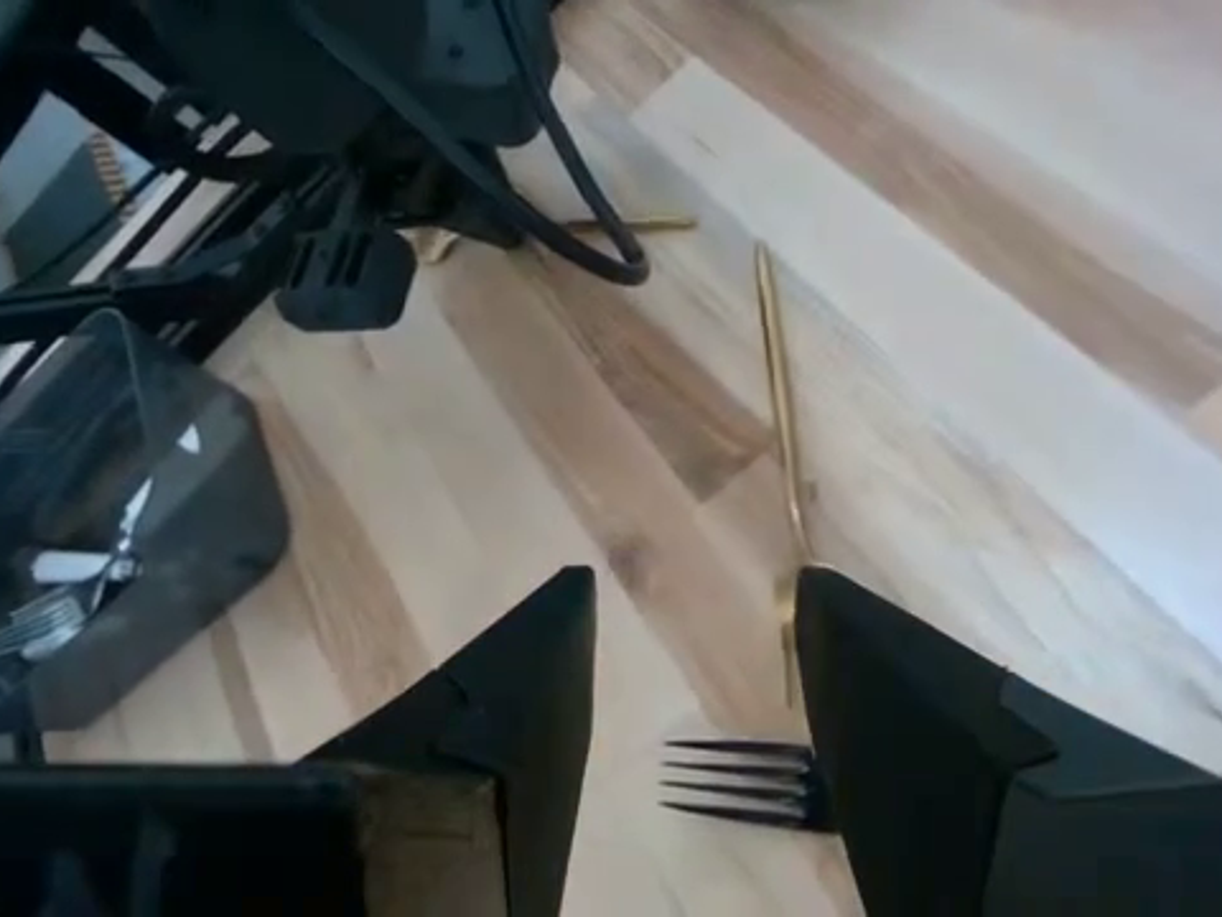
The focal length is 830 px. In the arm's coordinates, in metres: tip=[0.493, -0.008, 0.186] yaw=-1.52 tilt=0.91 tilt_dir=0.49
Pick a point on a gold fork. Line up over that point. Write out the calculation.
Gold fork: pixel (782, 424)
Where the gripper would land: (946, 742)
Offset right in the image ≈ -0.040 m
Offset up in the image ≈ 0.116 m
Image right, in the arm's axes = (cos(yaw), sin(yaw)) = (cos(-1.52), sin(-1.52)) = (0.051, -0.999)
Image up, in the arm's axes = (-sin(yaw), cos(yaw)) = (0.999, 0.051)
Move = offset right × image right + offset up × image up = -0.040 × (0.051, -0.999) + 0.116 × (0.999, 0.051) = (0.114, 0.046) m
Goal = tip + move = (0.493, -0.008) + (0.114, 0.046) = (0.607, 0.038) m
Distance to move = √(0.114² + 0.046²) = 0.123 m
Lined up already (within 0.02 m)? 0.123 ≥ 0.02, so no
